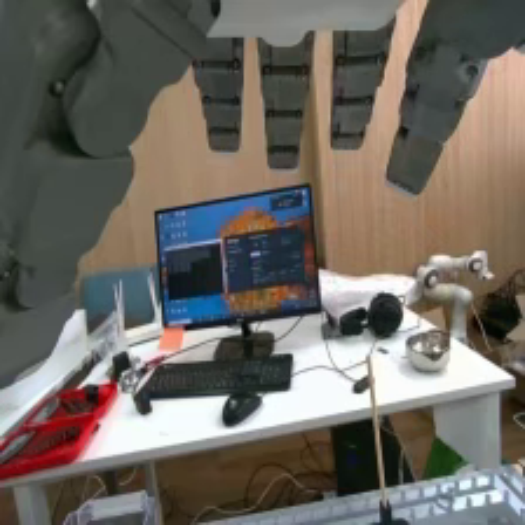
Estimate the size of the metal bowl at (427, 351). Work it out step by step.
True span ≈ 10.5 cm
Opposite edges: (406, 351), (448, 351)
Apparent span = 448 - 406 = 42 px
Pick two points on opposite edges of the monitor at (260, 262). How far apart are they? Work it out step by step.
True span ≈ 53.4 cm
Opposite edges: (161, 270), (315, 258)
Apparent span = √((315 - 161)² + (270 - 258)²) = 154 px
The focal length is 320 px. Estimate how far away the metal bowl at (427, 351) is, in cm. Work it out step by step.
Distance = focal length × true span / apparent span = 320 × 10.5 / 42 = 80.0 cm
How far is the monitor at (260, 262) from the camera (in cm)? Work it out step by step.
Distance = focal length × true span / apparent span = 320 × 53.4 / 154 = 111.0 cm
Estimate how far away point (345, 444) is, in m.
1.086
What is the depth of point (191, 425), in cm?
77.1
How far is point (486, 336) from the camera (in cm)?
278.8
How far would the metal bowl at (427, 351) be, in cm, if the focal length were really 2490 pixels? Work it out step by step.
Distance = focal length × true span / apparent span = 2490 × 10.5 / 42 = 622.5 cm
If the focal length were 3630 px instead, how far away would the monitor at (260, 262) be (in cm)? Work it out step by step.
Distance = focal length × true span / apparent span = 3630 × 53.4 / 154 = 1258.7 cm
